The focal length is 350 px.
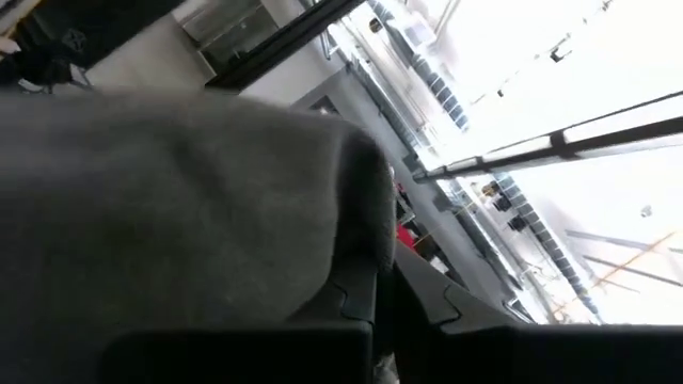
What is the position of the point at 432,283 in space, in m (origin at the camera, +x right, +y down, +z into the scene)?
(0.019, 0.019, 0.074)

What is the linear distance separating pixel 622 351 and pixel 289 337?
3.3 cm

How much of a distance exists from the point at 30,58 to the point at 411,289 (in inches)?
33.16

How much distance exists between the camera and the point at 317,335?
35 millimetres

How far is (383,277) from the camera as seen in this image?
0.283 ft

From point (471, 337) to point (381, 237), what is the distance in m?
0.042

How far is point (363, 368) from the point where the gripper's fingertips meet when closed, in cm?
7.5

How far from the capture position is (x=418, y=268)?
82 mm

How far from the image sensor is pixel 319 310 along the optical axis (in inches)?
2.47

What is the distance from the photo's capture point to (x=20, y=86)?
0.635 m

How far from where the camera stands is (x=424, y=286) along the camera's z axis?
2.85 inches

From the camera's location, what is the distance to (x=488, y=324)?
0.057 meters

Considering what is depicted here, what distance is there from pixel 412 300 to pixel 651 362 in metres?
0.040

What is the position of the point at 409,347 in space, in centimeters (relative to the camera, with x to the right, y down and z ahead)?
(1.4, 3.3, 7.4)

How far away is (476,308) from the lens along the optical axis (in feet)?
0.210

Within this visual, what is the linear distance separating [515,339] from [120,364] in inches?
1.62

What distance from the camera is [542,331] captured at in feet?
0.113

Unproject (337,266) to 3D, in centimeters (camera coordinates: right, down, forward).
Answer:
(-0.1, 1.7, 8.3)

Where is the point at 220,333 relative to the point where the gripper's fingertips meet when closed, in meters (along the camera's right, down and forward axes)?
(-0.023, -0.004, -0.074)
